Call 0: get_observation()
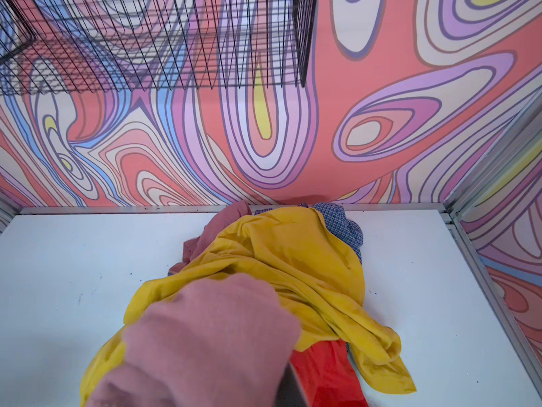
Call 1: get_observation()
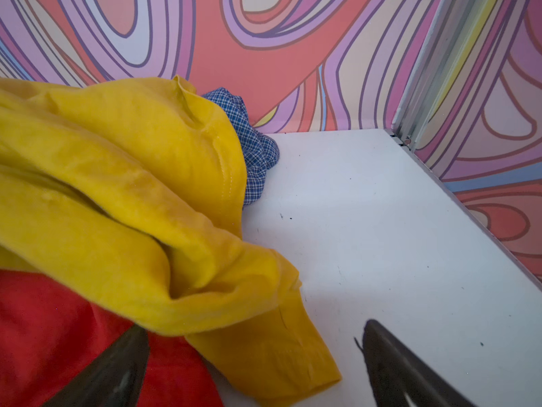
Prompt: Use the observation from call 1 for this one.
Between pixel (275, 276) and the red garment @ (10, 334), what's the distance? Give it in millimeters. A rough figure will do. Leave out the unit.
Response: 121

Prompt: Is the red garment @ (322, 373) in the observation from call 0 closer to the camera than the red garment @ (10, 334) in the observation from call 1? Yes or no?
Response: No

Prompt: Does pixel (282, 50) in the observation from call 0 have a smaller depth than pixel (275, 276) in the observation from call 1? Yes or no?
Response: No

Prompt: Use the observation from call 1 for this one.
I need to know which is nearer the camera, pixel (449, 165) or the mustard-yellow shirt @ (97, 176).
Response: mustard-yellow shirt @ (97, 176)

